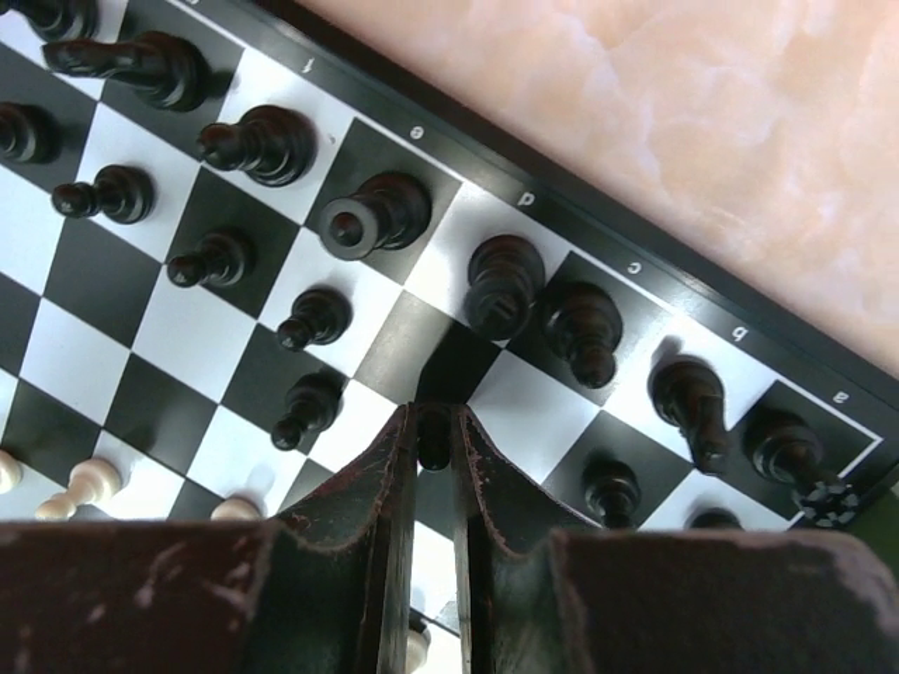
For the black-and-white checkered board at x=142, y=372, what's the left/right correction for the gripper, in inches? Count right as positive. -3.6
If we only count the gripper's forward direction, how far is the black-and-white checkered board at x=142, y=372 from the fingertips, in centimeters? 2.1
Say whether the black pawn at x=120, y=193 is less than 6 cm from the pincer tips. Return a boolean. False
